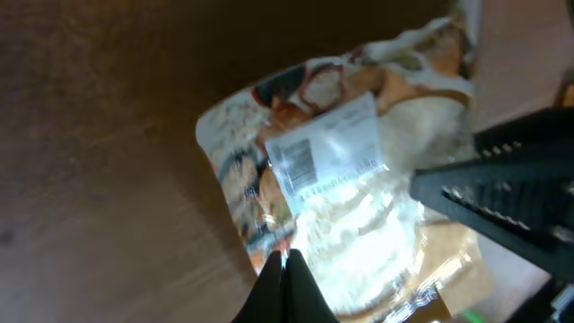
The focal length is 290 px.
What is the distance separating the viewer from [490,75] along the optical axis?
204 mm

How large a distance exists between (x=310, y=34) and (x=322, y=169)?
0.058 meters

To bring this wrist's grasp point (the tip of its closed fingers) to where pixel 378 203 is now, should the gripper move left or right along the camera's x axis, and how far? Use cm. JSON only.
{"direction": "right", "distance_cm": 4.8}

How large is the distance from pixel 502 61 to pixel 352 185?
166 millimetres

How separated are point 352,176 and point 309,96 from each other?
1.66 inches

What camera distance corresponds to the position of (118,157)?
103 mm

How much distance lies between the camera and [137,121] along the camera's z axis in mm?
103

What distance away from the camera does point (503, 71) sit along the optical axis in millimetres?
210

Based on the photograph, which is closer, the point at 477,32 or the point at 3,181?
the point at 3,181

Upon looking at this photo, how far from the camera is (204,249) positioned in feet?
0.432

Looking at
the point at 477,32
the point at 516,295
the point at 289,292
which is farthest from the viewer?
the point at 516,295

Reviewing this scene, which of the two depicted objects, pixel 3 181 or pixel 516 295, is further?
pixel 516 295

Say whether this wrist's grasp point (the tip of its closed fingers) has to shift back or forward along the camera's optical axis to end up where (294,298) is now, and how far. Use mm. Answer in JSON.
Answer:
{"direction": "back", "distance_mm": 32}

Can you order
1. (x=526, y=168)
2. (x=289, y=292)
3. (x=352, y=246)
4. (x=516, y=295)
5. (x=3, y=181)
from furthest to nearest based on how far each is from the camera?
(x=516, y=295) → (x=352, y=246) → (x=526, y=168) → (x=3, y=181) → (x=289, y=292)

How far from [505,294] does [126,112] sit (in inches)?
18.55

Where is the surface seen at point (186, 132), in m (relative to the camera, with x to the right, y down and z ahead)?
(-0.039, -0.011, 0.112)

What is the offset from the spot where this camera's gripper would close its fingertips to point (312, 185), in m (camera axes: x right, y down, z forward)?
(0.011, -0.024, 0.026)

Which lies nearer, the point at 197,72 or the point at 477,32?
the point at 197,72

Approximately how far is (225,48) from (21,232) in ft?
0.307

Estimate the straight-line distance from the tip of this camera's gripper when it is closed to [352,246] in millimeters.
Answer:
68

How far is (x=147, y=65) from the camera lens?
99 millimetres

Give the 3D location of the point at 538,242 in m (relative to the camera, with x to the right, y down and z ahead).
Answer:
(0.110, 0.036, 0.127)

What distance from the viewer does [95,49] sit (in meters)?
0.091

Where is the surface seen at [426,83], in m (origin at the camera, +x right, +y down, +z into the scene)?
(0.064, -0.036, 0.134)

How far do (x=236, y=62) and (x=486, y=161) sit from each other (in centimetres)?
11.9

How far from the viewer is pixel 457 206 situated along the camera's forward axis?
0.470 feet

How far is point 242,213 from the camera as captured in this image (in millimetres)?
113
